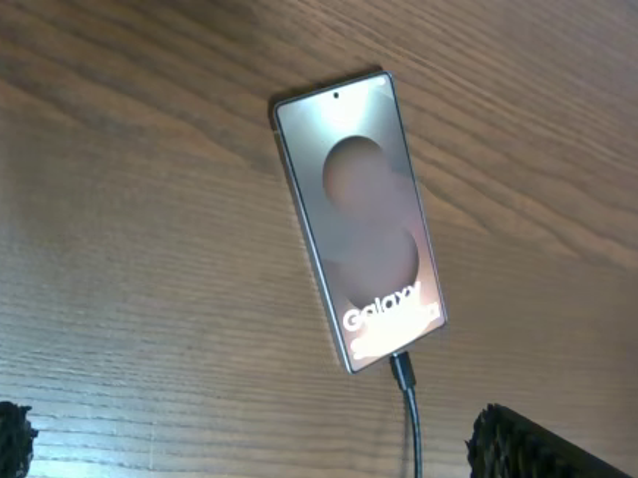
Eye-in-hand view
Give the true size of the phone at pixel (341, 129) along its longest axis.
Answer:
0.160 m
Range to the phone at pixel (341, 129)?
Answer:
0.260 m
